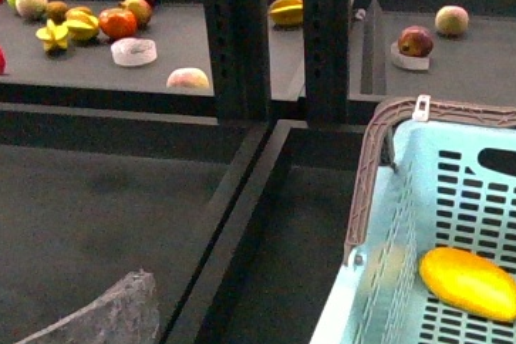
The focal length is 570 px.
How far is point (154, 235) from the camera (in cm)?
77.2
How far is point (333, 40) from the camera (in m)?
0.85
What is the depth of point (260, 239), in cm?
75.5
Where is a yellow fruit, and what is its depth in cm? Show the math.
Position in the image: (466, 280)
Edge pixels: (461, 309), (482, 257)
Size in the image = sqrt((482 - 461)^2 + (309 - 257)^2) = 56 px
Actual size: about 6.1 cm
Depth = focal length * actual size / size in the image = 570 * 6.1 / 56 = 62.1 cm
